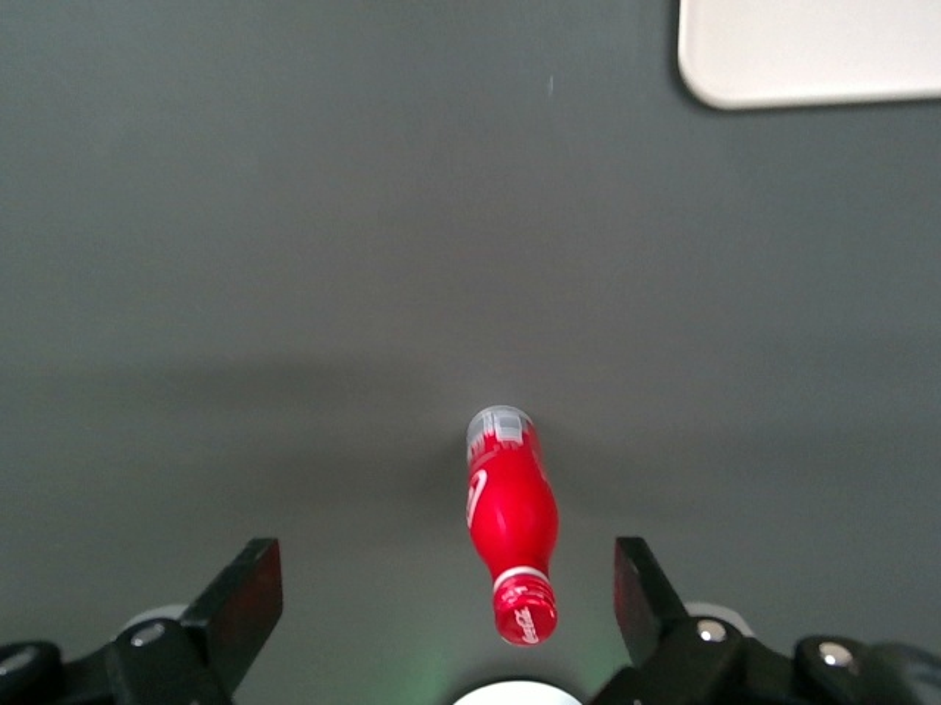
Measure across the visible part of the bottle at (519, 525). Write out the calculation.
Actual span ≈ 4.8 cm
Edge pixels: (468, 525), (557, 525)
Apparent span = 557 - 468 = 89 px
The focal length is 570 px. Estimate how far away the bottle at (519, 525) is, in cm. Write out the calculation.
Depth = focal length * actual span / apparent span = 570 * 4.8 / 89 = 30.7 cm
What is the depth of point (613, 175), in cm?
36.7
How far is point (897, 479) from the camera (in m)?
0.44
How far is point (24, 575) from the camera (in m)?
0.44
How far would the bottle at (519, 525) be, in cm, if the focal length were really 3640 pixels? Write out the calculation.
Depth = focal length * actual span / apparent span = 3640 * 4.8 / 89 = 196.3 cm
